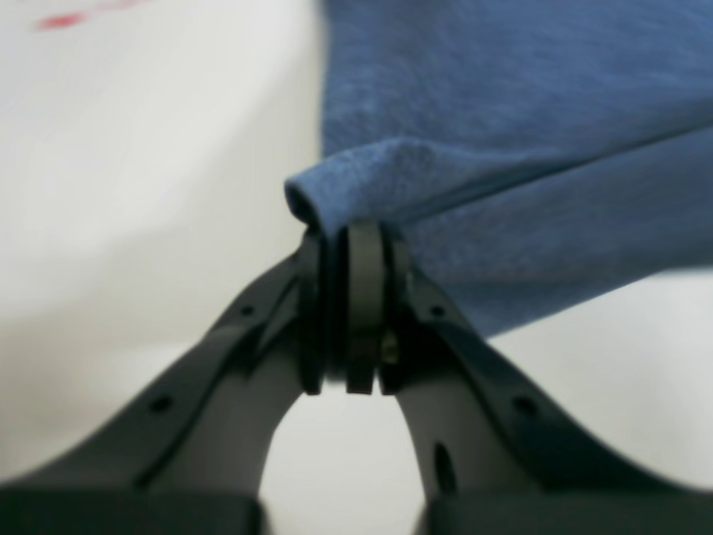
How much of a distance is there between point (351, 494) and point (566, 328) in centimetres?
14.8

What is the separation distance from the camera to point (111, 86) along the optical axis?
0.818ft

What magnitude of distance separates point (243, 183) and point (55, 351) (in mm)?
180

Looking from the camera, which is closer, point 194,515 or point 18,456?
point 194,515

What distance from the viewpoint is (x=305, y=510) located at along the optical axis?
0.234 meters

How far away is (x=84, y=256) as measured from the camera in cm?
26.0

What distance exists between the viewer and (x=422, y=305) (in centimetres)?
8.9

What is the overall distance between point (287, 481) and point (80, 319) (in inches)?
6.76

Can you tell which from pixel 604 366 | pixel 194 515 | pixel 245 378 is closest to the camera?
pixel 194 515

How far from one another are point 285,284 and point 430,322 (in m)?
0.035

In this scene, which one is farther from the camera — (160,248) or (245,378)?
(160,248)

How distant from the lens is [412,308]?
0.087 metres

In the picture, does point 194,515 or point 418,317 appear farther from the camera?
point 418,317

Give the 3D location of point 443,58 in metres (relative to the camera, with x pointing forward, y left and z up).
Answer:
(0.184, -0.039, 0.095)

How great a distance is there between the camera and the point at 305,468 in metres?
0.233

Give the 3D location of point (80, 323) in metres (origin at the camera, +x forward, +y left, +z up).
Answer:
(0.264, 0.184, -0.037)

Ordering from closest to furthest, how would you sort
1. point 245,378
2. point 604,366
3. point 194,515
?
1. point 194,515
2. point 245,378
3. point 604,366

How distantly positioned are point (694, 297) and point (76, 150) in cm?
35.6

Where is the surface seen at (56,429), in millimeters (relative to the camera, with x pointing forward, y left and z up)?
(274, 209, -113)

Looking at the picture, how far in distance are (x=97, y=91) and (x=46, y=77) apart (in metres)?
0.045

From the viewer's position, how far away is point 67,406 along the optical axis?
0.886 ft

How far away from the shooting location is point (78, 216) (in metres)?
0.259

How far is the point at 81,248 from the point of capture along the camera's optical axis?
26.0 centimetres
